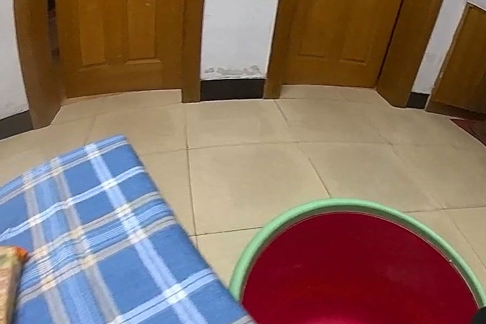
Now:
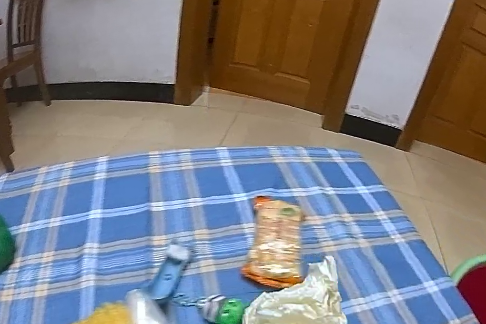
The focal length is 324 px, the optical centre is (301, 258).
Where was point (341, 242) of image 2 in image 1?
[61, 272]
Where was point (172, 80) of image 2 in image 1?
[26, 107]
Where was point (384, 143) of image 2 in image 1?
[249, 98]
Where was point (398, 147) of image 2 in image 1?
[266, 97]
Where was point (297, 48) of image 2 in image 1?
[140, 30]
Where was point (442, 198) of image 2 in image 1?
[322, 136]
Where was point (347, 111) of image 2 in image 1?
[202, 77]
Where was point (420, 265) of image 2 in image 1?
[162, 266]
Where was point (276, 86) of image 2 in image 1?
[129, 75]
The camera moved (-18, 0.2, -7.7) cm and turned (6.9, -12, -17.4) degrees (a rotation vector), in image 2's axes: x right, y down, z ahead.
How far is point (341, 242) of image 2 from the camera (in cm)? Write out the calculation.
Same point in image 1: (61, 272)
Lens distortion: too large to triangulate
Depth by eye ~ 31.7 cm
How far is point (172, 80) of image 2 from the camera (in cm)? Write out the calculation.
Same point in image 1: (26, 107)
Lens distortion: too large to triangulate
Depth by eye ~ 157.2 cm
